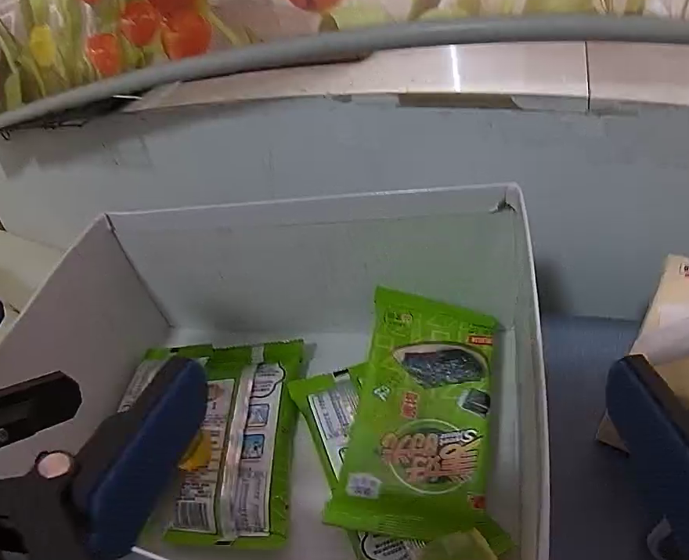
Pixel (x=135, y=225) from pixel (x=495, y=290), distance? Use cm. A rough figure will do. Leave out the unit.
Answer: 24
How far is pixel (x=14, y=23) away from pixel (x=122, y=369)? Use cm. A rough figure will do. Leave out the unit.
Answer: 40
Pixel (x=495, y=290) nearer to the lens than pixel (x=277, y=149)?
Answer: yes
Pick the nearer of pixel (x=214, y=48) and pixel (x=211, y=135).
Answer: pixel (x=214, y=48)
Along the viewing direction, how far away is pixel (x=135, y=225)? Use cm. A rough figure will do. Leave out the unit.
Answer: 31
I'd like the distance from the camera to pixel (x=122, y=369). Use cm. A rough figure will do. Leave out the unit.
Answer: 33
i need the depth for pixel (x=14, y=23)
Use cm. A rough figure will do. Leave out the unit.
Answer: 39
